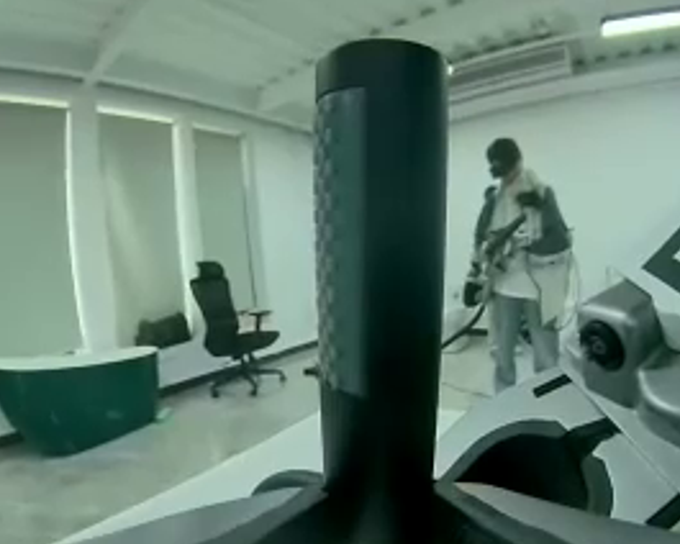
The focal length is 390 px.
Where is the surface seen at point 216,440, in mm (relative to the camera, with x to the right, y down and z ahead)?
(-823, 1101, 2377)

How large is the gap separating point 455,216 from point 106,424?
154.43 inches

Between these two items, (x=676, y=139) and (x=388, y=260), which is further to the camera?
(x=676, y=139)

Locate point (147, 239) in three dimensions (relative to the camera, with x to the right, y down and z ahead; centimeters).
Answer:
(-178.6, -30.5, 342.1)

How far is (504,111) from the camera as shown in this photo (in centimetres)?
380.1

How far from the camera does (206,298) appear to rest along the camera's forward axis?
3.39 m

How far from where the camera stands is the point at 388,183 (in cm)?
10.0

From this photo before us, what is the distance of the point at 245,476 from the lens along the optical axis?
33.05 inches

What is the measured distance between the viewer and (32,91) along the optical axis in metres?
2.57

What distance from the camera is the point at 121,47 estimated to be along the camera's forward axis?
248.8 centimetres

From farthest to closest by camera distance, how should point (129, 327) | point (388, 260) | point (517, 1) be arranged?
point (129, 327) → point (517, 1) → point (388, 260)

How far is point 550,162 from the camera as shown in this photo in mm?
3612

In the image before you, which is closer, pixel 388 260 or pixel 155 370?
pixel 388 260

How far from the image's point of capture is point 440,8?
8.660 feet

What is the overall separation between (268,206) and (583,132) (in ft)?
11.52

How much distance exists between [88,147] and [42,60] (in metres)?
0.82

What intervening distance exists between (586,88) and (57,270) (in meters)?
4.93

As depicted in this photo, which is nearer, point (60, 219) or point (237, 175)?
point (60, 219)

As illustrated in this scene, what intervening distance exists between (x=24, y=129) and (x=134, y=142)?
0.98 metres

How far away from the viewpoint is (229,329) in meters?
3.42

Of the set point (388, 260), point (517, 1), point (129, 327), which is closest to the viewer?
point (388, 260)

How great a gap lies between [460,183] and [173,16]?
326.1 cm

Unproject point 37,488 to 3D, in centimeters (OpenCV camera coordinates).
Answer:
(-174.5, 120.6, 172.6)
